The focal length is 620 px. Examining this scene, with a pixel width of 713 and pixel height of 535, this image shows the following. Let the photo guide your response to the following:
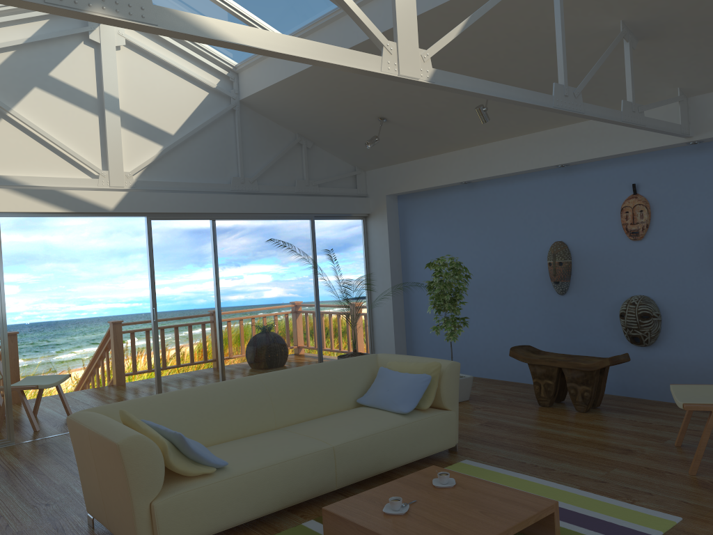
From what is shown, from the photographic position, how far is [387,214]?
7735 mm

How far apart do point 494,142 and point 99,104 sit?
394cm

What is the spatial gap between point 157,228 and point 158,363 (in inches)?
53.1

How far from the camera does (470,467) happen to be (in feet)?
13.2

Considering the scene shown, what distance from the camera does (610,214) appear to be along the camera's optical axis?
5.72 m

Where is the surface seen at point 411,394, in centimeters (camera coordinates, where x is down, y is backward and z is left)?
(86, -418, -37)

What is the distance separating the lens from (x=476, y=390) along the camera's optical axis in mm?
6341

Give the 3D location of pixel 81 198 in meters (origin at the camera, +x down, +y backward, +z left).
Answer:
(-0.64, -5.67, 2.53)

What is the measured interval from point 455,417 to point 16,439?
12.9ft

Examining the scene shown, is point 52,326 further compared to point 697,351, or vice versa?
point 52,326

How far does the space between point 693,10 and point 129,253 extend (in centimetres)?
1072

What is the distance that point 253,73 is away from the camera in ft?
21.6

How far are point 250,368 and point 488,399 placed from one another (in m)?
2.61

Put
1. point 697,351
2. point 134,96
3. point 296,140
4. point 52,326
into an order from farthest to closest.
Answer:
point 52,326, point 296,140, point 134,96, point 697,351

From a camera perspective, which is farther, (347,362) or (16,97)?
(16,97)

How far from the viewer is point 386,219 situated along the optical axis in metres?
7.74

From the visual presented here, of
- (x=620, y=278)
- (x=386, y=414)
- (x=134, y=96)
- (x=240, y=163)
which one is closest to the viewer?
(x=386, y=414)

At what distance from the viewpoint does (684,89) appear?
4879 mm

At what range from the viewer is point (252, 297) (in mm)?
6875

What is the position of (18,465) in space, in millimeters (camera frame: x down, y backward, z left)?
(1510, -4706, 2577)

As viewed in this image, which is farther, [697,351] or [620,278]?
[620,278]

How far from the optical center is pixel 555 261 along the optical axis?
6068 mm

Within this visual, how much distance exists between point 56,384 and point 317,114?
3844mm
